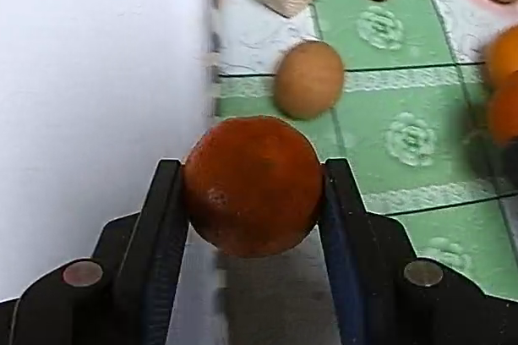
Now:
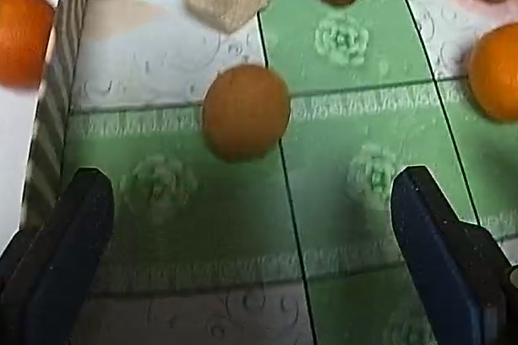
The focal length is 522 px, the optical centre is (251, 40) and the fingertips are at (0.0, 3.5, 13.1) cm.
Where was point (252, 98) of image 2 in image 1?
[318, 68]
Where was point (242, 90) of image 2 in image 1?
[309, 62]
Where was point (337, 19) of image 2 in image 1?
[376, 11]
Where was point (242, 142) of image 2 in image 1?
[306, 105]
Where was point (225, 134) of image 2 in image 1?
[292, 98]
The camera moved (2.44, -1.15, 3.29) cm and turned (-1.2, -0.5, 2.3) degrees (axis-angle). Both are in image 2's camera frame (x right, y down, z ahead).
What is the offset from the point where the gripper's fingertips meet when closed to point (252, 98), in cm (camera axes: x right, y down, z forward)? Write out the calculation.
In image 1: (318, 68)
Lens distortion: small
Corrected for the turn = (318, 68) rotated by (1.2, 0.5, -2.3) degrees = (323, 54)
Parallax in x = 323 - 252 = 71 px
Pixels from centre = 323 - 251 = 72 px
Depth = (focal length * move right - pixels from centre * move ahead) / parallax = (522 * 2.44 - 72 * 3.29) / 71 = (1273.68 - 236.88) / 71 = 1036.8 / 71 = 14.6 cm
Right of the camera = (x - centre x) * depth / focal length = (252 - 251) * 14.6 / 522 = 0.0 cm
Down from the camera = (y - centre y) * depth / focal length = (98 - 40) * 14.6 / 522 = 1.6 cm
Offset = (right, down, depth) - fingertips = (0.0, 1.6, 14.6) - (0.0, 3.5, 13.1) = (0.0, -1.9, 1.5) cm
If I closed now, would that point be between the fingertips? no
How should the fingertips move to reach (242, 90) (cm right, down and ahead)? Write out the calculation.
In image 1: (309, 62)
Lens distortion: small
Corrected for the turn = (309, 62) rotated by (1.2, 0.5, -2.3) degrees = (314, 49)
Parallax in x = 314 - 242 = 72 px
Pixels from centre = 314 - 251 = 63 px
Depth = (focal length * move right - pixels from centre * move ahead) / parallax = (522 * 2.44 - 63 * 3.29) / 72 = (1273.68 - 207.27) / 72 = 1066.41 / 72 = 14.8 cm
Right of the camera = (x - centre x) * depth / focal length = (242 - 251) * 14.8 / 522 = -0.3 cm
Down from the camera = (y - centre y) * depth / focal length = (90 - 40) * 14.8 / 522 = 1.4 cm
Offset = (right, down, depth) - fingertips = (-0.3, 1.4, 14.8) - (0.0, 3.5, 13.1) = (-0.3, -2.1, 1.7) cm
If I closed now, would that point be between the fingertips? no
